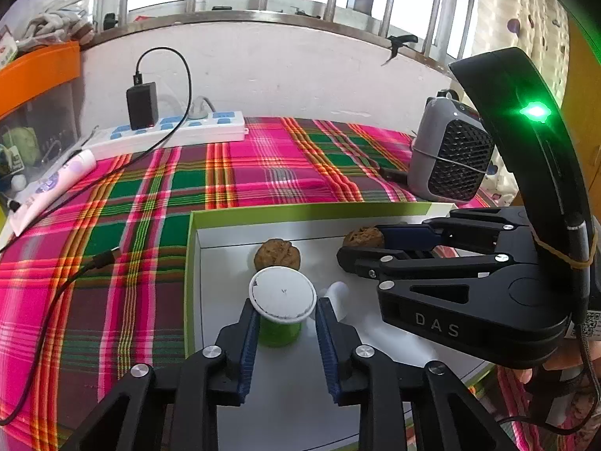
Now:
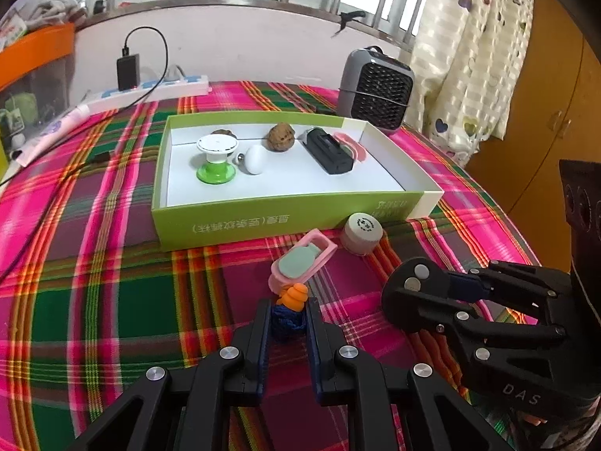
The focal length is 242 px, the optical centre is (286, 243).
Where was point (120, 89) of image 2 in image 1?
[133, 127]
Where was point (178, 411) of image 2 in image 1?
on the gripper
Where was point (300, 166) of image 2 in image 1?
hidden
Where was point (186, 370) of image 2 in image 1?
on the gripper
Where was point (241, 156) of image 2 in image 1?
hidden
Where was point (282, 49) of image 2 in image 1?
[327, 79]
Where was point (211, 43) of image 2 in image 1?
[244, 69]
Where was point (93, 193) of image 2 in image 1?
[97, 327]
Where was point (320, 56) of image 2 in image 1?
[369, 88]
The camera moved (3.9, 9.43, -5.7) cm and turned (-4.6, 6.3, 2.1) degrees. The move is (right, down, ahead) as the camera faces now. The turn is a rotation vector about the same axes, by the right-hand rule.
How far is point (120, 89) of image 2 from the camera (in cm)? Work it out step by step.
Same point in image 1: (133, 127)
Lens distortion: too large to triangulate
Estimated depth ≈ 28.3 cm
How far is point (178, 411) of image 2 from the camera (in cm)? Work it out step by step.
Same point in image 1: it moves with the camera, so can't triangulate
Estimated depth ≈ 6.2 cm
